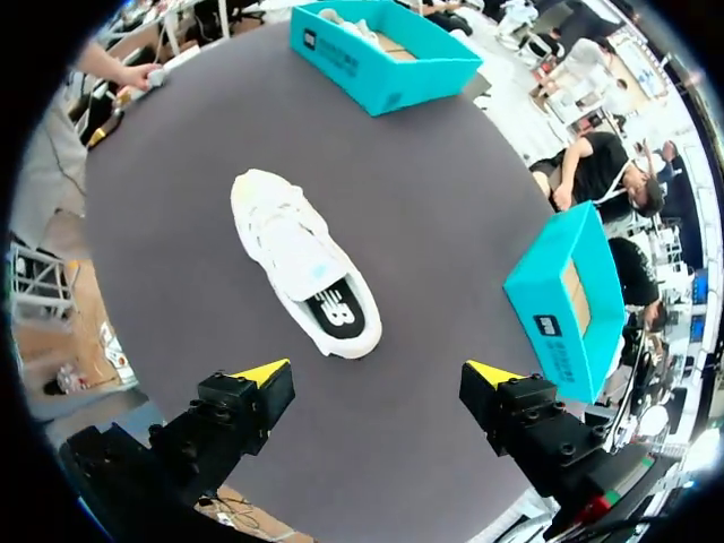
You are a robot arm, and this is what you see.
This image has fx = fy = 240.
From the viewpoint of this photo, the point at (x=226, y=396) is 6.3 centimetres away.
Between the point at (x=226, y=396) and the point at (x=527, y=225), the distance is 58.8 centimetres.
Comparing how far the point at (x=408, y=270) and the point at (x=497, y=205) are from the camera, the nearer is the point at (x=408, y=270).
